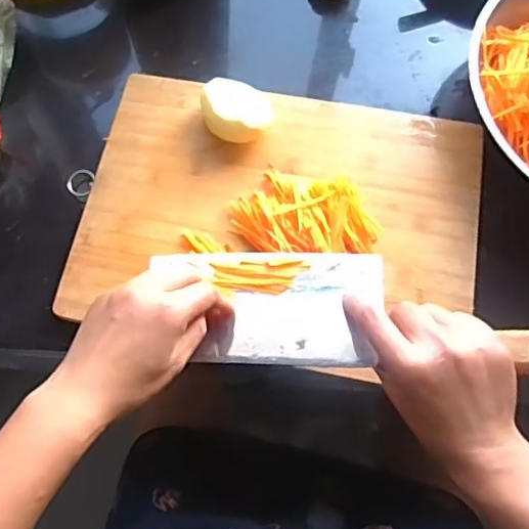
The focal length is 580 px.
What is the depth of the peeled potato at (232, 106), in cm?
58.7
